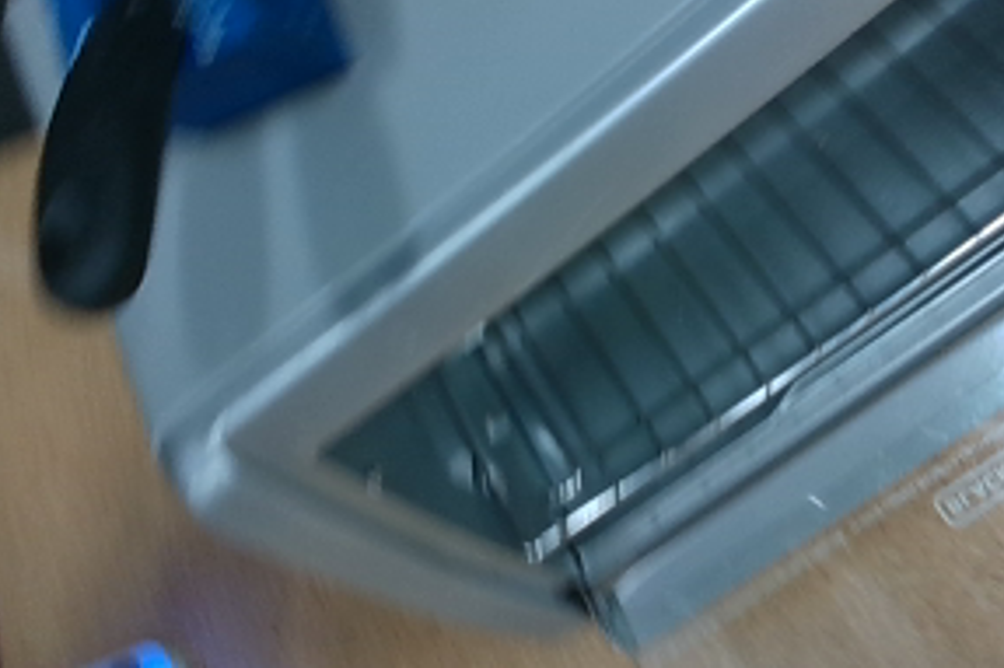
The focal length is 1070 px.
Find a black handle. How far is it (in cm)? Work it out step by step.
Pixel: (103, 148)
Endpoints: (54, 122), (161, 140)
Span in the image = sqrt((161 - 54)**2 + (140 - 122)**2) = 109 px
Real span ~ 2.0 cm
Distance = focal length * real span / span in the image = 1070 * 2.0 / 109 = 19.6 cm
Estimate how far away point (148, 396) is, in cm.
25.4
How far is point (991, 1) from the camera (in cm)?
39.3
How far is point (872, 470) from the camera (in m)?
0.351
